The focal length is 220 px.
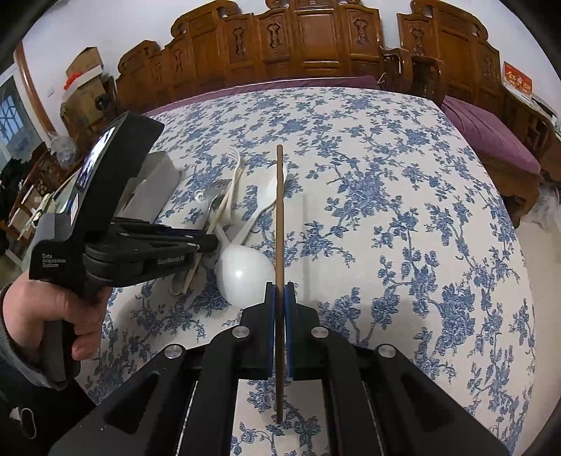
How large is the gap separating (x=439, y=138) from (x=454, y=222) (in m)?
0.223

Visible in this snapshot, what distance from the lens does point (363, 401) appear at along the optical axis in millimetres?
45

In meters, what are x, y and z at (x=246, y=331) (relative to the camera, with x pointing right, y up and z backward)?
(-0.013, -0.038, -0.080)

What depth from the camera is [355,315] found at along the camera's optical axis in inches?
6.54

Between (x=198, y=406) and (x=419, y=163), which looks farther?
(x=419, y=163)

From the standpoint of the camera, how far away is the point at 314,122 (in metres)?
0.366

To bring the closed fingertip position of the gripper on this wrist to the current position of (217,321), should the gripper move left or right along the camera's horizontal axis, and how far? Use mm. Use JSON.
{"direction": "left", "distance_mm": 58}

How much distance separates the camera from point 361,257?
0.642ft

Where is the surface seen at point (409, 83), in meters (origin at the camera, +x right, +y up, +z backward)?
(0.404, 0.474, -0.449)

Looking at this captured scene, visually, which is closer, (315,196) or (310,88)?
(315,196)

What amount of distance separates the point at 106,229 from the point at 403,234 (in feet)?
0.836

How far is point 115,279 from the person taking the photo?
0.305ft

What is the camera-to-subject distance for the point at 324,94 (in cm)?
46.6

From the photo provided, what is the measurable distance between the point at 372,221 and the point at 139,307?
280 millimetres

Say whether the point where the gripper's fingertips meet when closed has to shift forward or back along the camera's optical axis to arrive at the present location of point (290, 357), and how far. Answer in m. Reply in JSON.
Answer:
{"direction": "back", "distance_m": 0.057}

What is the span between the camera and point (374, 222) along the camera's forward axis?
0.710 feet

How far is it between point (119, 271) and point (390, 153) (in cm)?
35.3

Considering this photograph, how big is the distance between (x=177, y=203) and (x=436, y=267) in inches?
13.26

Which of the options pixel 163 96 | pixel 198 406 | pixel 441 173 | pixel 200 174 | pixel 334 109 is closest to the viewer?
pixel 198 406

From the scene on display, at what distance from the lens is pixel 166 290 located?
0.691 ft

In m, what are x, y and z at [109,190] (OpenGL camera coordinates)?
(-0.097, 0.026, -0.093)

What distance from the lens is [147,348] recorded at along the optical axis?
0.565ft

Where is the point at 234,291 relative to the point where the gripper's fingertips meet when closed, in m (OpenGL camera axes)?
(-0.041, -0.012, -0.054)

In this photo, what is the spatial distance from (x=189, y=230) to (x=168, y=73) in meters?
1.641

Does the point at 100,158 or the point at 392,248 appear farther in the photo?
the point at 392,248

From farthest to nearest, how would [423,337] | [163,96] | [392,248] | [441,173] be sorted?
1. [163,96]
2. [441,173]
3. [392,248]
4. [423,337]

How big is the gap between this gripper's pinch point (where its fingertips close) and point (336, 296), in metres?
0.071
